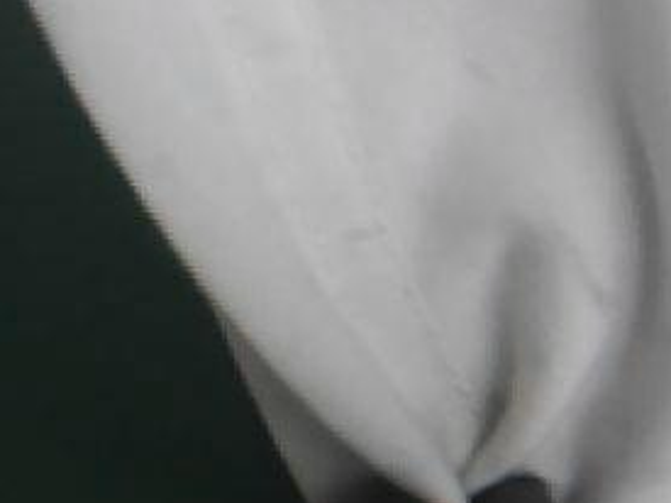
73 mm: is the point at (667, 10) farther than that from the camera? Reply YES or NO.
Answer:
YES
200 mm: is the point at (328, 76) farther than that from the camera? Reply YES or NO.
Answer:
NO
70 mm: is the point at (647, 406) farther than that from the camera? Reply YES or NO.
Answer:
YES
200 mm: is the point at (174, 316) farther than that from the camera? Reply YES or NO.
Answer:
NO
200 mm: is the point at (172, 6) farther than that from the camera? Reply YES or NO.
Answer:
NO
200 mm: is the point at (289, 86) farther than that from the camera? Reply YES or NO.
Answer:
NO
